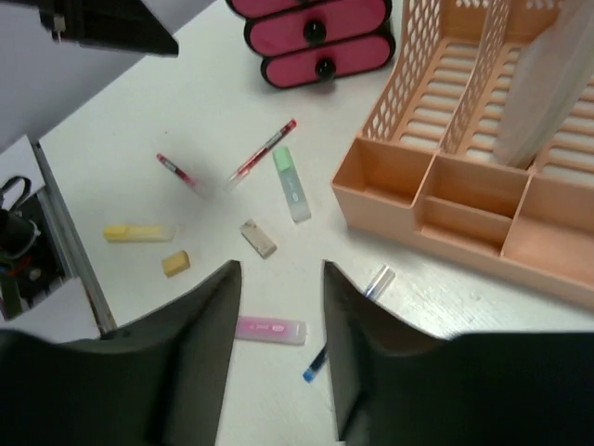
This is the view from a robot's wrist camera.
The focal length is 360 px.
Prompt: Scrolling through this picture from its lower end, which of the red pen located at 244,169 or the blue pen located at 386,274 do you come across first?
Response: the blue pen

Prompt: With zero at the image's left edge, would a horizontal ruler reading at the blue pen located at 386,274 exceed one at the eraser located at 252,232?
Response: yes

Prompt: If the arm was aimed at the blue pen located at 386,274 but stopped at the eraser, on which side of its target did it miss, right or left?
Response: left

